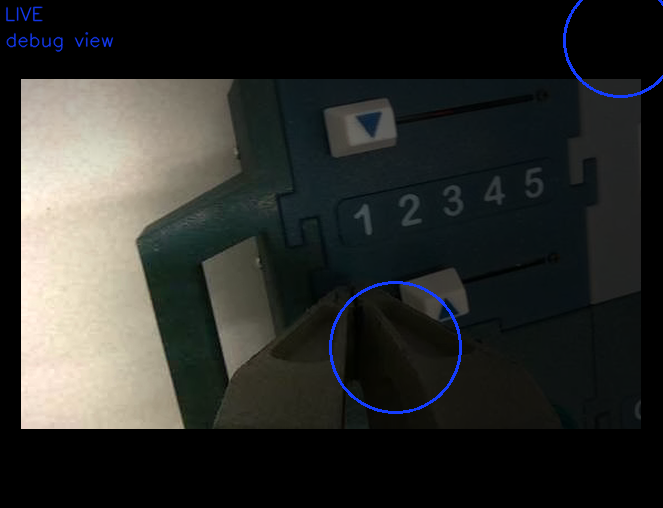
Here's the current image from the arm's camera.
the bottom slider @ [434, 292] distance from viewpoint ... 14.7 cm.
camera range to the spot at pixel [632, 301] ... 18.3 cm.
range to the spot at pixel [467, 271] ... 16.2 cm.
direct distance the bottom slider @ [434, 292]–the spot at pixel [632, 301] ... 9.0 cm.
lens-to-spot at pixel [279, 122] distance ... 13.6 cm.
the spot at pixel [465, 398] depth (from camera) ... 6.5 cm.
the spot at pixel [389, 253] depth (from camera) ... 15.3 cm.
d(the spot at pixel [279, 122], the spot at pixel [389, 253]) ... 5.3 cm.
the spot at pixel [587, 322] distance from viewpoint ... 18.0 cm.
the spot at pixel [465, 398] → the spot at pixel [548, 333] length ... 12.7 cm.
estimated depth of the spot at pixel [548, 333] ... 17.6 cm.
